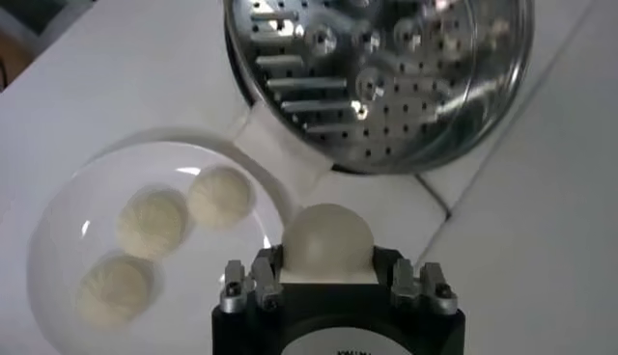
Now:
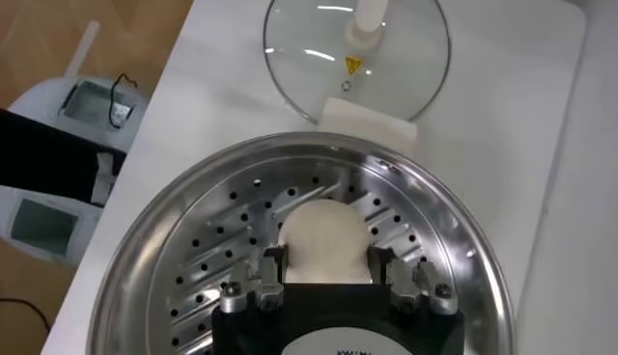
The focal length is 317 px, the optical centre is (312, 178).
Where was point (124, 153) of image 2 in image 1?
out of view
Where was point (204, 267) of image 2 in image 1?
out of view
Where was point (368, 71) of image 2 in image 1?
out of view
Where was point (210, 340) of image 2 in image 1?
[286, 20]
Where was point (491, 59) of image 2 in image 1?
out of view
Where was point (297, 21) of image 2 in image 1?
out of view
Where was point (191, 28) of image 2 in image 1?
out of view
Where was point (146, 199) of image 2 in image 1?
out of view
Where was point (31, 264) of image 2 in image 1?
out of view
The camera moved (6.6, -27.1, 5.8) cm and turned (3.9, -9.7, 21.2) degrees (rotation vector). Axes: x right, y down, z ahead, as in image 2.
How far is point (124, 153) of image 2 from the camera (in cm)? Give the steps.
In image 1: out of view, so can't triangulate
Estimated depth ≈ 92.5 cm
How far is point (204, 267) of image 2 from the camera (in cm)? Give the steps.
In image 1: out of view, so can't triangulate
Estimated depth ≈ 28.3 cm
